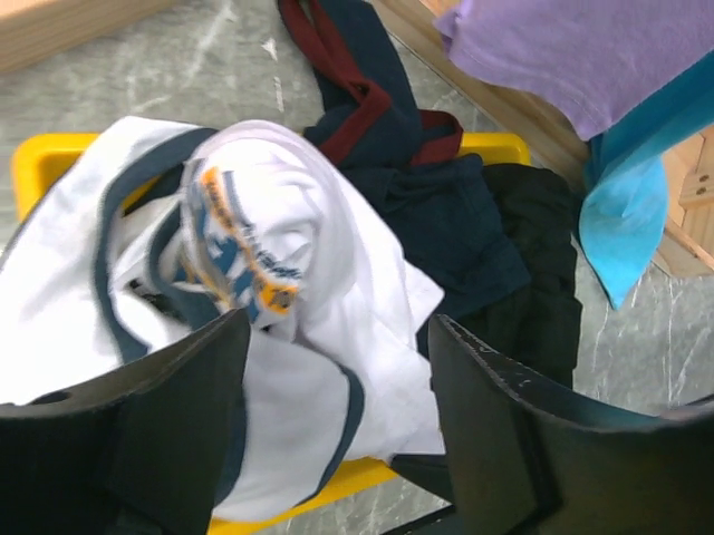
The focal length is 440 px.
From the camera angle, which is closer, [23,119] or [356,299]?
[356,299]

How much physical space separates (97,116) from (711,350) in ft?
2.473

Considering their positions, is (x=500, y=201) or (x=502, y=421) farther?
(x=500, y=201)

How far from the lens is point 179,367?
93 millimetres

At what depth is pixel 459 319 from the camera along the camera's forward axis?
367 mm

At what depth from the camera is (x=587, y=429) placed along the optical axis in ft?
0.165

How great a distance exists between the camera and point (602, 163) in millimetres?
397

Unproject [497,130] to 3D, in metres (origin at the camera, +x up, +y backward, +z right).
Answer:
(0.144, -0.449, 0.146)

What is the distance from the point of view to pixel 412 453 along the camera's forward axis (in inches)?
11.93

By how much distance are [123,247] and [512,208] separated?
29.3 cm

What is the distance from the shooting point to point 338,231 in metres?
0.220

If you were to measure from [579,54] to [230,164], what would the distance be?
19.5 cm

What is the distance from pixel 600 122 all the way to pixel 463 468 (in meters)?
0.242

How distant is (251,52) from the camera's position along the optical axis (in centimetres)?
34.8

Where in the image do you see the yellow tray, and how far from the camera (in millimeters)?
[34, 167], 230 millimeters

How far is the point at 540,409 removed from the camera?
0.072 metres

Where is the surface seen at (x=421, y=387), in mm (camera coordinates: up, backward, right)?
(-85, -316, 48)

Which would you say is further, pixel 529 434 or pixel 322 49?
pixel 322 49
